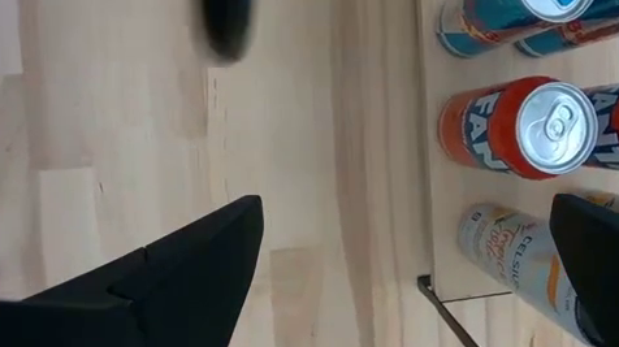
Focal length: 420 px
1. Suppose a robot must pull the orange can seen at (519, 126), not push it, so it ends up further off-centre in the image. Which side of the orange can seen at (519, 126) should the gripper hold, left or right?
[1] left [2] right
[2]
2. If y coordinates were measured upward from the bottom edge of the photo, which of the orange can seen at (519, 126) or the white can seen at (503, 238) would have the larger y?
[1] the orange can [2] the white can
[1]
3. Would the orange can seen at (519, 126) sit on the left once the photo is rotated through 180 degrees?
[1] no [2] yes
[2]
